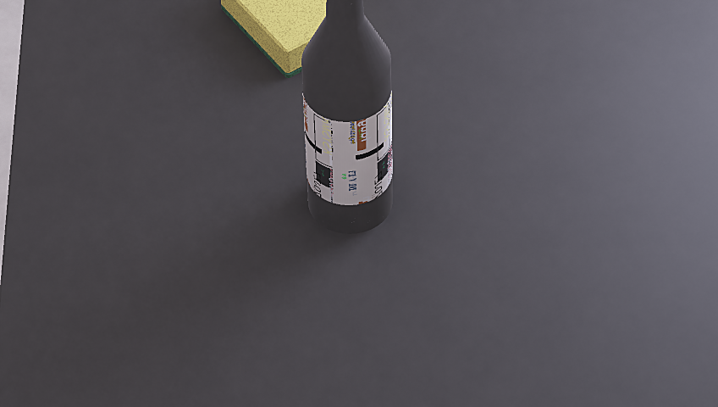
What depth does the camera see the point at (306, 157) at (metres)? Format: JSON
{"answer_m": 2.39}
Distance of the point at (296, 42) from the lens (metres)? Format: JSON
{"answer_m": 2.53}
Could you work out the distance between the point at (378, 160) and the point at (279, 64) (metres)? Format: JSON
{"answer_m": 0.22}
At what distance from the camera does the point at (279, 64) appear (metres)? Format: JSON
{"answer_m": 2.55}
